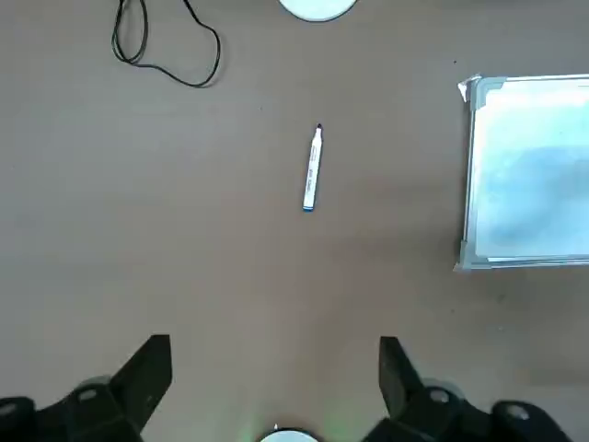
Q: Project the fingertip-to-marker vector onto the approach axis: how long is it in m? Digits only.
A: 0.423
Q: Which way is the marker from the gripper, left or right?
A: right
Q: Tell me whether the marker is above or below the gripper axis in the wrist view, and how far. In m, please. Digits only. Count up as positive.
A: 0.088
